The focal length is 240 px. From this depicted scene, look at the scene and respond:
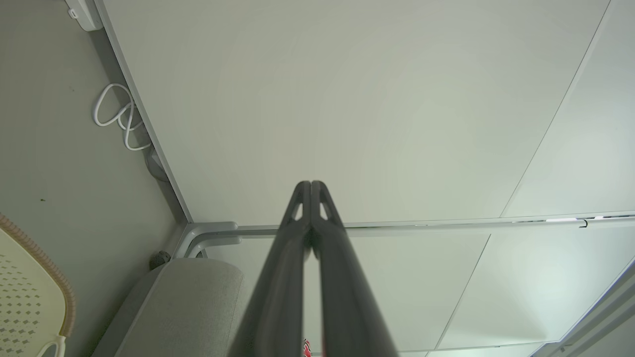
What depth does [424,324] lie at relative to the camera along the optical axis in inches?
52.52

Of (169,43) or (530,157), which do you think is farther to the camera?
(530,157)

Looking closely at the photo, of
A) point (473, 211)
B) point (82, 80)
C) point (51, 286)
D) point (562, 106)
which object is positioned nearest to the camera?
point (51, 286)

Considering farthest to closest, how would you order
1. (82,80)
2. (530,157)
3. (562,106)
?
(530,157) > (562,106) > (82,80)

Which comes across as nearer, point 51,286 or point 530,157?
point 51,286

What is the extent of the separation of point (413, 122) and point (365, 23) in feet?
0.974

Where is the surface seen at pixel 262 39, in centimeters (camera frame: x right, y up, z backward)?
(-13.1, 31.4, -57.7)

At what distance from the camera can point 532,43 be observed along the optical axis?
58.5cm

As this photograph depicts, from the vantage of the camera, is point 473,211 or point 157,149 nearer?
point 157,149

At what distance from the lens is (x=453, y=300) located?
120.3 cm

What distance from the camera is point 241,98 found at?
2.145ft

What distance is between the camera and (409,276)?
1.093 m

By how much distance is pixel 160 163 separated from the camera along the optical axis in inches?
31.54

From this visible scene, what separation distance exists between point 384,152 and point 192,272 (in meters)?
0.647

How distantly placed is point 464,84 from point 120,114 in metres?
0.945

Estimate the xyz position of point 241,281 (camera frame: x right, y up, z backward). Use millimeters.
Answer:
(-213, -313, -678)

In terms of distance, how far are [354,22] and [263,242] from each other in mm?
823

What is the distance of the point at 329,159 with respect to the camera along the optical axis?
0.764 metres

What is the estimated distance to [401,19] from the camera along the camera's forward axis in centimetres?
55.9

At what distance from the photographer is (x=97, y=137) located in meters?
0.592

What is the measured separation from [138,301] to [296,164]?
0.544 metres

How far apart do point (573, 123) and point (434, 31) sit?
55.0cm

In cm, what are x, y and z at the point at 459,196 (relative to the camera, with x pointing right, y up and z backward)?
(50.3, -9.1, -85.3)
